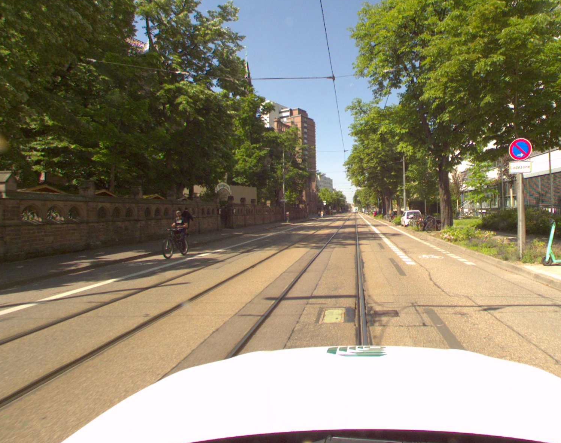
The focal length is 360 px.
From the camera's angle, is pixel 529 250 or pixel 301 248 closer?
pixel 529 250

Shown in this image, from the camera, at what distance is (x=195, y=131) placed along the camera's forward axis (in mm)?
31268

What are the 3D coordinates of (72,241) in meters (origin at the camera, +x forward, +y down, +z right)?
(16.00, 0.73, -7.75)

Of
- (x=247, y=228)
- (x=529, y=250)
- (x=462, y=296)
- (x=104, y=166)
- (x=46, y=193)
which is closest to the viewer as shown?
(x=462, y=296)

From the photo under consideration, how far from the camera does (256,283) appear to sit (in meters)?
8.06

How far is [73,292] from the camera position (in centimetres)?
861

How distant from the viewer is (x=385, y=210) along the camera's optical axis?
2333 inches

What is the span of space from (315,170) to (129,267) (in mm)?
43857

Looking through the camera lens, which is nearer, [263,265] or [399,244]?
[263,265]

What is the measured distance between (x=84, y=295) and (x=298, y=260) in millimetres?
5375

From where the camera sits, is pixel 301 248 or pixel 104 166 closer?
pixel 301 248

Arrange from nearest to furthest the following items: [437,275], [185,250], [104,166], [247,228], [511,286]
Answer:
[511,286] → [437,275] → [185,250] → [104,166] → [247,228]

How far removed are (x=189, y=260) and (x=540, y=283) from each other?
1055cm

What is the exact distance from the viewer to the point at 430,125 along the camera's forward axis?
53.5ft

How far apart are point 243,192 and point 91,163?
2135cm

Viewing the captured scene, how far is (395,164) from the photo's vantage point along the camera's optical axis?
139 feet

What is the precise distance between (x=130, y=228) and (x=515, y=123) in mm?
17512

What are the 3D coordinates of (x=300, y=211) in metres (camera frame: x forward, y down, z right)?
(73.55, -1.89, 4.61)

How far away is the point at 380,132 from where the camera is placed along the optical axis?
63.8 ft

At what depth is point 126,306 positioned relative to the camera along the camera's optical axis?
677cm

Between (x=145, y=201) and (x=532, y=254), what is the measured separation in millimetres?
18505

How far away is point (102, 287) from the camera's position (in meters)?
9.11

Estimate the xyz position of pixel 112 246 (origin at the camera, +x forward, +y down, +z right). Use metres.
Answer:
(18.19, 1.06, -7.24)
